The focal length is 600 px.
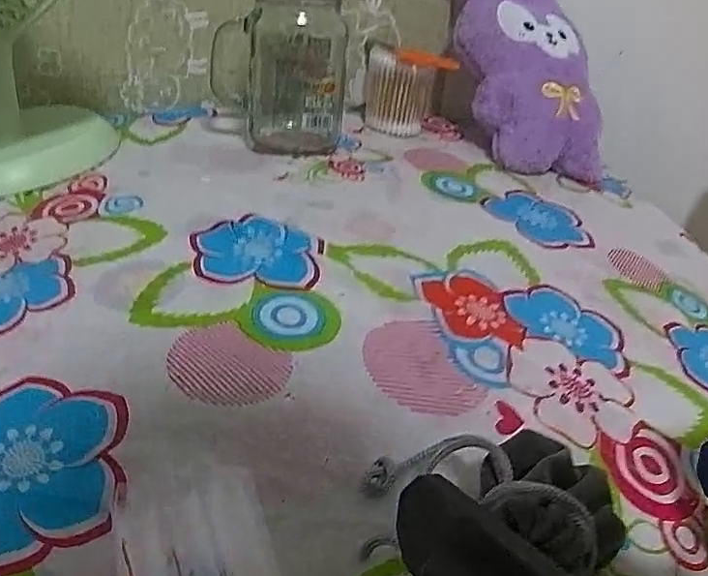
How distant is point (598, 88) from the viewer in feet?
2.148

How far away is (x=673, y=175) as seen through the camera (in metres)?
0.750

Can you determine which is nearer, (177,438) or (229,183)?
(177,438)

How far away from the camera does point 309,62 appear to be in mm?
427

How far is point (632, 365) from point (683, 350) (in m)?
0.055

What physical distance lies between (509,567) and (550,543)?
0.090 metres

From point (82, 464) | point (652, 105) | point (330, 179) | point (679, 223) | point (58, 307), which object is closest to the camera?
point (82, 464)

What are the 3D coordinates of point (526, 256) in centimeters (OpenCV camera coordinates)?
(11.1, -2.3, 37.4)

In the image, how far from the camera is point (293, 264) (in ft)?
1.057

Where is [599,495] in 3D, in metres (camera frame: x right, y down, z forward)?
(0.084, 0.063, 0.178)

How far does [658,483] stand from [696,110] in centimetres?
67.3

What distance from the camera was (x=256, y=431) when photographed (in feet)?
0.713

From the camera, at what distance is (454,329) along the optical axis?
292 millimetres

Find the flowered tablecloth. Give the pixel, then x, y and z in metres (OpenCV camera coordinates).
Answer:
[247,348], at (-0.047, 0.027, 0.256)

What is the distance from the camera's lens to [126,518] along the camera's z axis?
0.173 meters

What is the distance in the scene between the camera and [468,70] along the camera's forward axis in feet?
1.771

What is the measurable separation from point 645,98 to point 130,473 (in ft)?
2.422

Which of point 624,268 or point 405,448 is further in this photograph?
point 624,268
